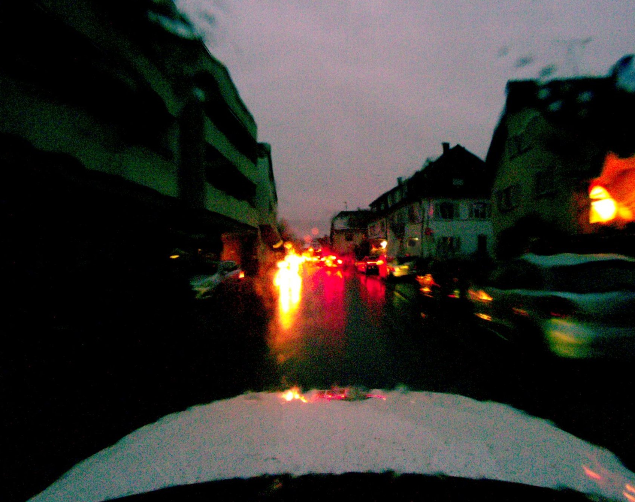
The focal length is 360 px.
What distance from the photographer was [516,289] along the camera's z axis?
473 centimetres

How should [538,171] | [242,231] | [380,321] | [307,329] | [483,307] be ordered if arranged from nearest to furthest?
[483,307] < [307,329] < [380,321] < [538,171] < [242,231]

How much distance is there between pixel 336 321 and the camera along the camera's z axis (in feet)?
27.1

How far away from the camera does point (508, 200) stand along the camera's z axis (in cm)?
2121

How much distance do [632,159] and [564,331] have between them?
9060 millimetres

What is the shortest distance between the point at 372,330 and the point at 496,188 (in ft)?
60.8

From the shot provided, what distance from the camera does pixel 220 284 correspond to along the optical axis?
1304 centimetres

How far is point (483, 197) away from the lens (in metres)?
37.1

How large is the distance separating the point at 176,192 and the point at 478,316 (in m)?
11.4

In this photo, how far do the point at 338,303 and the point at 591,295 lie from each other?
786cm

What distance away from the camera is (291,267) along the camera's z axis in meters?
43.0

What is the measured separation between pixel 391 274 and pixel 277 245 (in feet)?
153

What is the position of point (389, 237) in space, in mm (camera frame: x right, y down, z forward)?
(9615, -1756, 48017)

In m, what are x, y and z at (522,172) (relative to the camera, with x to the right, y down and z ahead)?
(10.75, -4.07, 18.48)

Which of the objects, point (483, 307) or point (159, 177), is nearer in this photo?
point (483, 307)

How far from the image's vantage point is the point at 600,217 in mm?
11769

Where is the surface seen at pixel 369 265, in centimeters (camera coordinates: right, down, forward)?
(412, 111, 2860)

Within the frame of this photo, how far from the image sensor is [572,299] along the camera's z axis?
3875 millimetres

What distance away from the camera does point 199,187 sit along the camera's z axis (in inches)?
643

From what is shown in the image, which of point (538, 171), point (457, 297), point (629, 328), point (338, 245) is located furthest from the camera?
point (338, 245)

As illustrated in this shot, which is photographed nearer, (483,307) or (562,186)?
(483,307)

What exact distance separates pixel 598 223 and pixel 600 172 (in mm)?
3538

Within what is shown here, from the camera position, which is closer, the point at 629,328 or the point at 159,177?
the point at 629,328
